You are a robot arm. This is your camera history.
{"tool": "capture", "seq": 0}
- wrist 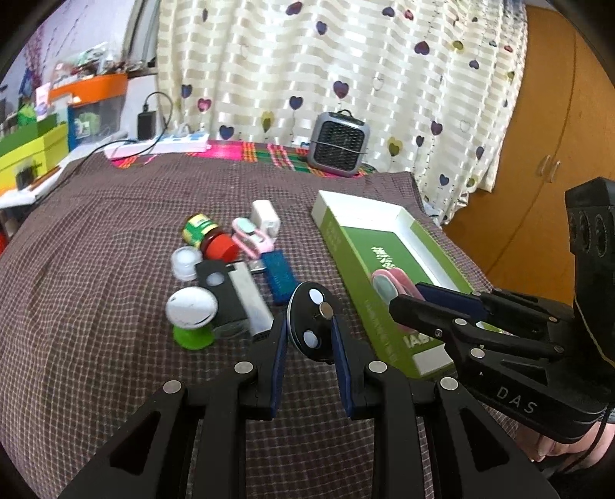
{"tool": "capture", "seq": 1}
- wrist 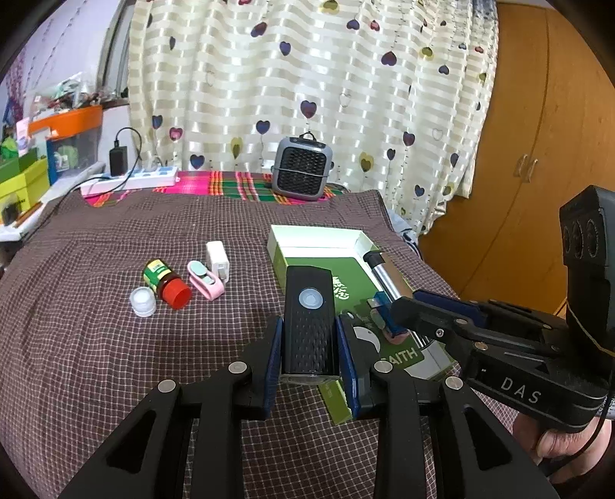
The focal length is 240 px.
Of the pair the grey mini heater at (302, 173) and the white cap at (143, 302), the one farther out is the grey mini heater.
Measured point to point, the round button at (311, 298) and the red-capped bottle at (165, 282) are 16.0 cm apart.
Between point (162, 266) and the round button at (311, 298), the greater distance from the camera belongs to point (162, 266).
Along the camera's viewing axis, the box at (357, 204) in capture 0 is 31.7 cm out.
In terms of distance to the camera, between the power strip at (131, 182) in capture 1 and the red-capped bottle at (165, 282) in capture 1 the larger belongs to the power strip.
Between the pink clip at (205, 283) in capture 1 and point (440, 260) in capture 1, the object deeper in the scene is point (440, 260) in capture 1.
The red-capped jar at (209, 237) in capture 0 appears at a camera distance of 19.6 cm.
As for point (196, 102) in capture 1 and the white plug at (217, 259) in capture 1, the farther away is point (196, 102) in capture 1.
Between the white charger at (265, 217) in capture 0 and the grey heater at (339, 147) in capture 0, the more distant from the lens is the grey heater.
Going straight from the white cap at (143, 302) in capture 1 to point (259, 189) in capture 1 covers 39.0 cm.
